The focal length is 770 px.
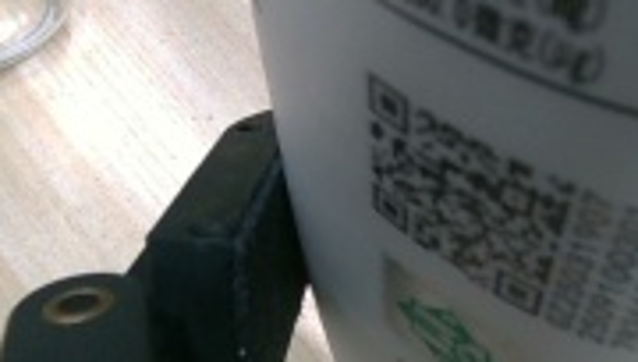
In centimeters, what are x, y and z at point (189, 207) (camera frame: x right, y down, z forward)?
(-1.2, 0.2, 7.8)

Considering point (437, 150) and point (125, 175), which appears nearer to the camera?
point (437, 150)

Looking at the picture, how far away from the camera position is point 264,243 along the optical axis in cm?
7.9

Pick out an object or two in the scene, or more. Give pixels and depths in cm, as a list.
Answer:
- printed label (611, 44): 4.1 cm

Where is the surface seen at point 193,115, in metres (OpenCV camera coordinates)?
(-0.030, -0.016, 0.194)

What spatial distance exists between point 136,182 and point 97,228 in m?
0.014

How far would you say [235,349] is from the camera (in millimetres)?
75

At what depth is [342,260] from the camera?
7.5 centimetres

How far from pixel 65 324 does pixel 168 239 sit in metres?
0.011

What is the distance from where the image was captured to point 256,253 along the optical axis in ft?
0.251

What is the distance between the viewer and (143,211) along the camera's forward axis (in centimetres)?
17.9

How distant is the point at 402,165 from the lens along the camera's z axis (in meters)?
0.058

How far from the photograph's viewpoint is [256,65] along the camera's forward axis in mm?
207

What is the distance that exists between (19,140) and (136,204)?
0.095 feet

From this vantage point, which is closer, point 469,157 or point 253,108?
point 469,157

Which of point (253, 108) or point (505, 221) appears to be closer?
point (505, 221)

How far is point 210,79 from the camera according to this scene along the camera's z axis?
0.660 feet

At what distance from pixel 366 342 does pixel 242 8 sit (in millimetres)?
151
